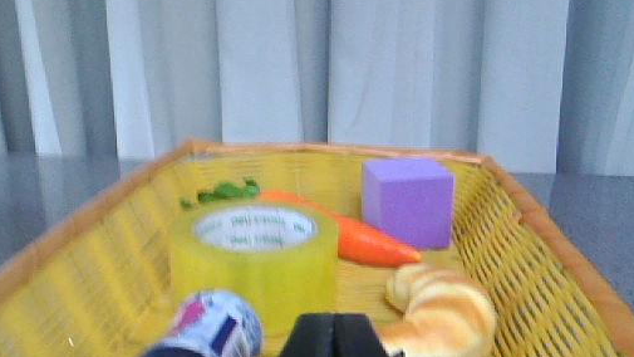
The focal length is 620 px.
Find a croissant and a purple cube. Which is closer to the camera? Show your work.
Croissant: pixel (442, 336), depth ≈ 31.6 cm
Purple cube: pixel (408, 191), depth ≈ 47.5 cm
Depths: 31.6 < 47.5
Answer: croissant
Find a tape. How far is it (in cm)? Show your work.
Position in the image: (269, 253)
Edges: (171, 268), (335, 268)
Span in the image = 335 - 171 = 164 px
Real span ≈ 10.1 cm
Depth = focal length × real span / span in the image = 620 × 10.1 / 164 = 38.2 cm
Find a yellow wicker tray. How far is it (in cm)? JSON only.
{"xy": [32, 351], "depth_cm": 28.0}
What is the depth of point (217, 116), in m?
0.765
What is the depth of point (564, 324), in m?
0.304
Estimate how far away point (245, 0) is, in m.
0.672
